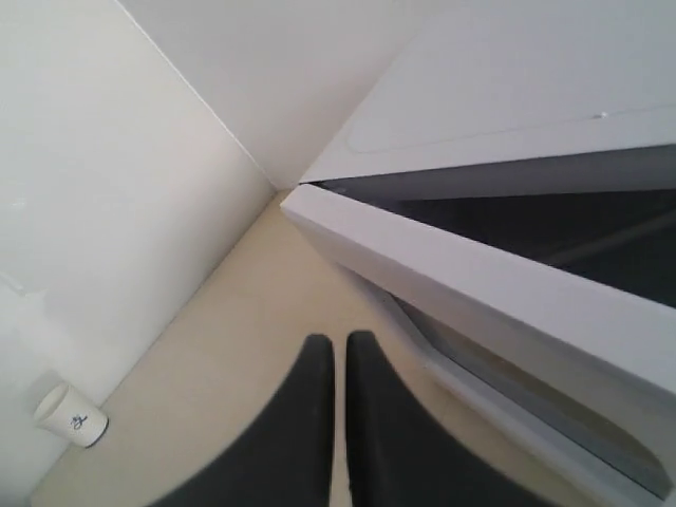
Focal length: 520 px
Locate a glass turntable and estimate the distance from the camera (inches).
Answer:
can't see any glass turntable
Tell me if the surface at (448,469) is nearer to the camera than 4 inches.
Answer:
yes
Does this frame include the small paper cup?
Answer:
yes
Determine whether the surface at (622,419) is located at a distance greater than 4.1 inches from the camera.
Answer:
yes
